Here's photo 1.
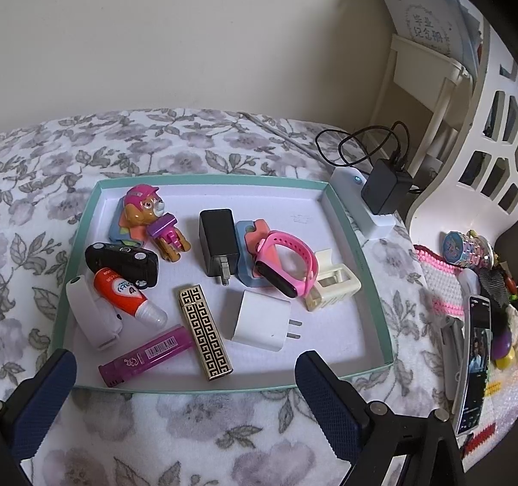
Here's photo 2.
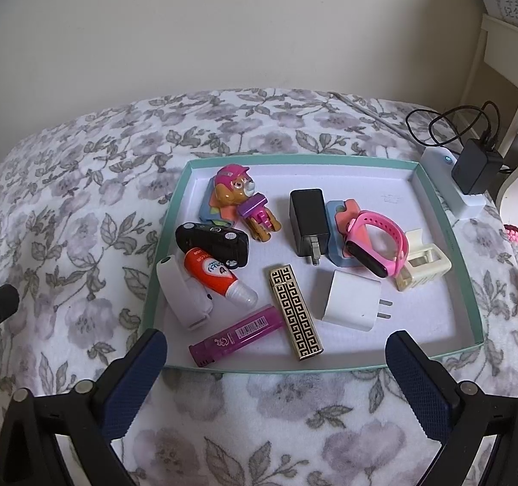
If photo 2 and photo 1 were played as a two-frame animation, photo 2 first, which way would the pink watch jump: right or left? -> Left.
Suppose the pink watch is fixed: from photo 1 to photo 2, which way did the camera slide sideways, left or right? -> Left.
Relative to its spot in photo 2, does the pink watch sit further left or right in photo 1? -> Left.
